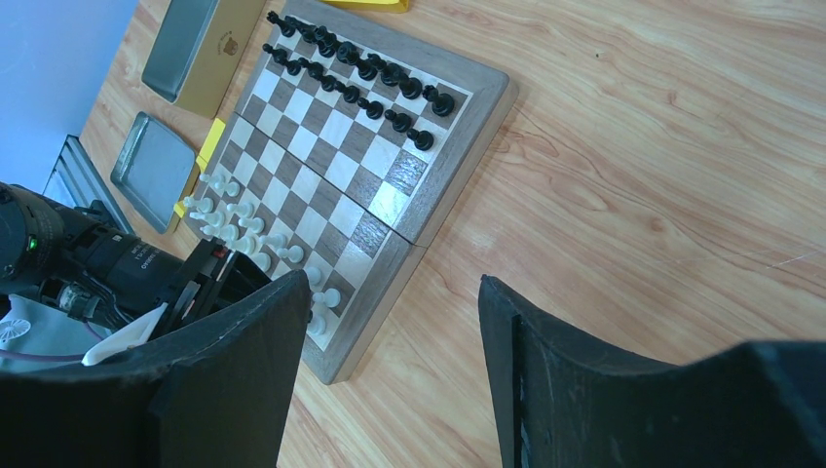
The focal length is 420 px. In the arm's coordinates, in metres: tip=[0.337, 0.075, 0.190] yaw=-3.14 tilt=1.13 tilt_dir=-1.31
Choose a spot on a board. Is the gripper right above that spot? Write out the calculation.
Board: pixel (348, 190)
Where the gripper would land: (520, 296)
Gap right in the image ≈ -0.139 m
Gap up in the image ≈ 0.093 m
Image right, in the arm's axes = (cos(yaw), sin(yaw)) = (cos(-3.14), sin(-3.14)) = (-1.000, -0.002)
Image up, in the arm's axes = (-sin(yaw), cos(yaw)) = (0.002, -1.000)
Move = gap right × image right + gap up × image up = -0.139 × (-1.000, -0.002) + 0.093 × (0.002, -1.000) = (0.139, -0.093) m
Target = tip + move = (0.337, 0.075) + (0.139, -0.093) = (0.476, -0.018) m
Distance to move = √(0.139² + (-0.093)²) = 0.167 m
Lined up (within 0.02 m)? 0.167 ≥ 0.02, so no
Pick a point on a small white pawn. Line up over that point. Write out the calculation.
Small white pawn: pixel (328, 297)
Where the gripper would land: (520, 296)
Gap right in the image ≈ -0.157 m
Gap up in the image ≈ 0.002 m
Image right, in the arm's axes = (cos(yaw), sin(yaw)) = (cos(-3.14), sin(-3.14)) = (-1.000, -0.002)
Image up, in the arm's axes = (-sin(yaw), cos(yaw)) = (0.002, -1.000)
Move = gap right × image right + gap up × image up = -0.157 × (-1.000, -0.002) + 0.002 × (0.002, -1.000) = (0.157, -0.002) m
Target = tip + move = (0.337, 0.075) + (0.157, -0.002) = (0.494, 0.073) m
Distance to move = √(0.157² + (-0.002)²) = 0.157 m
Lined up before moving (within 0.02 m)? 0.157 ≥ 0.02, so no
